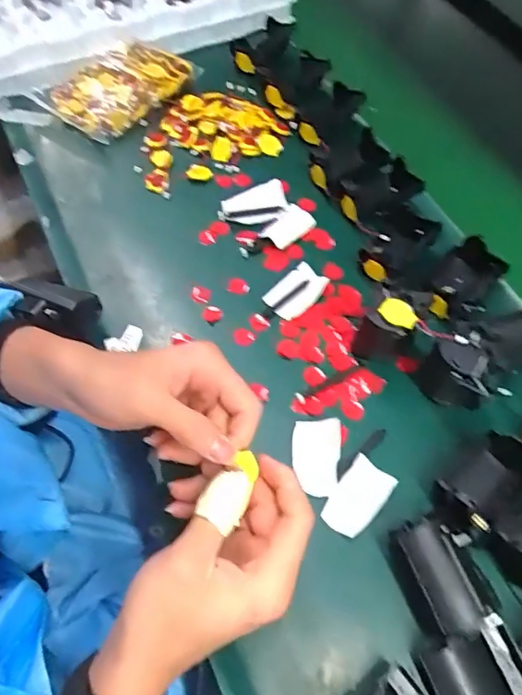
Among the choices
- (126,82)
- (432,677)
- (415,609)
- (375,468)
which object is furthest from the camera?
(126,82)

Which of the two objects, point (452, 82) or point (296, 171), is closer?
point (296, 171)

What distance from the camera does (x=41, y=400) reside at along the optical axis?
0.361 meters

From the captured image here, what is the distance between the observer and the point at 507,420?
39.9cm

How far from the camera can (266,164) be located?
0.547 m

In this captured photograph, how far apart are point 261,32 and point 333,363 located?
17.73 inches

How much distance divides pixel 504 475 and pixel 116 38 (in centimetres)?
60.4

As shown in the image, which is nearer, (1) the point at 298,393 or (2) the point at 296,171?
(1) the point at 298,393

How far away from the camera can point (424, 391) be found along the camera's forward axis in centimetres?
42.0

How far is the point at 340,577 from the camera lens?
357 millimetres

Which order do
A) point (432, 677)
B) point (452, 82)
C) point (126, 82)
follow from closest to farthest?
point (432, 677) < point (126, 82) < point (452, 82)

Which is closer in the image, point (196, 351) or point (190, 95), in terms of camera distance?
point (196, 351)

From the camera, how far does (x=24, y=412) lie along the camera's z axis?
1.289 feet

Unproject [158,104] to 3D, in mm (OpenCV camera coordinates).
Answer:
(-114, -269, 573)

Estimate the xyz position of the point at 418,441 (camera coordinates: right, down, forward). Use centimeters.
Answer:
(12.0, 7.1, 39.3)

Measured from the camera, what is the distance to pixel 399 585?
35.0 centimetres

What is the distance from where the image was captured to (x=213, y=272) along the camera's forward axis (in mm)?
474

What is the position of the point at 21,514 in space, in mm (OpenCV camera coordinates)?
(-163, 114, 352)

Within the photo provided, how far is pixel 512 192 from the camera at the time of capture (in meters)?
0.678

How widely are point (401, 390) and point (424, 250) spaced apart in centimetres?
14.6

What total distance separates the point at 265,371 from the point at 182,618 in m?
0.200

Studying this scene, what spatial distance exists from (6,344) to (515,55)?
2.538 feet

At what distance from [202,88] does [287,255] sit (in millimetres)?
248
